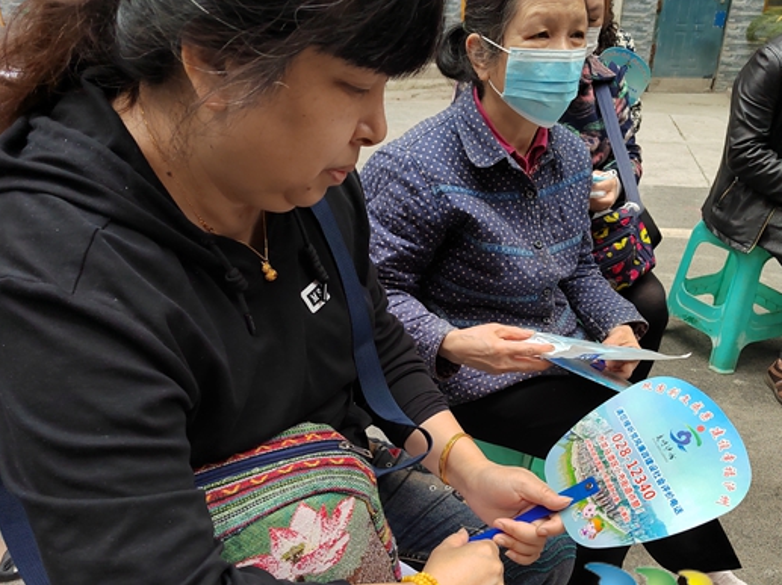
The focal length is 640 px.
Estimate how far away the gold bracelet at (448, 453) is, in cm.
76.0
